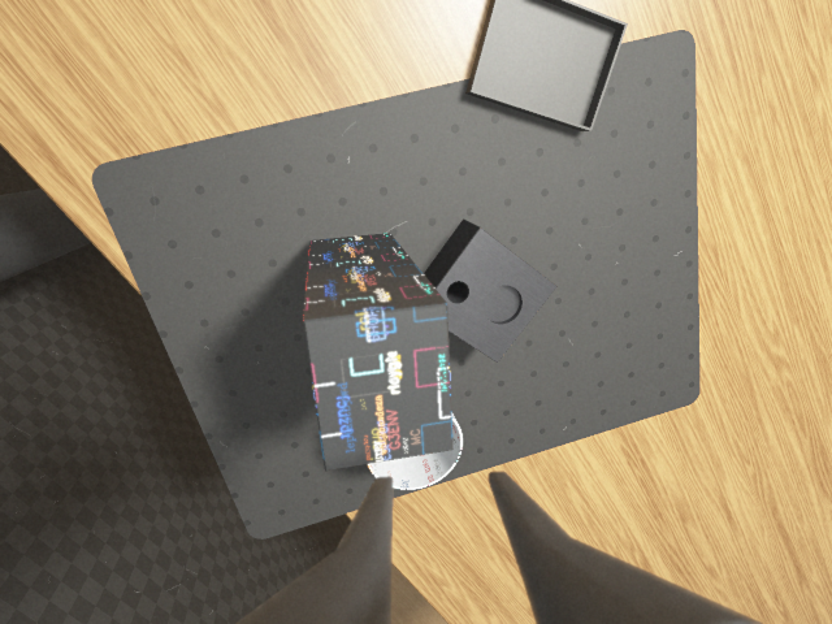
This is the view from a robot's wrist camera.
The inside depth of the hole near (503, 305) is 5 mm.
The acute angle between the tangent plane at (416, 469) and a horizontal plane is 89°.
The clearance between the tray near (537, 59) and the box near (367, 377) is 108 mm.
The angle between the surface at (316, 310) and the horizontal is 90°.
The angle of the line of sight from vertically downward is 22°.
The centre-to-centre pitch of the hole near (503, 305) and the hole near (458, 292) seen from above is 35 mm.
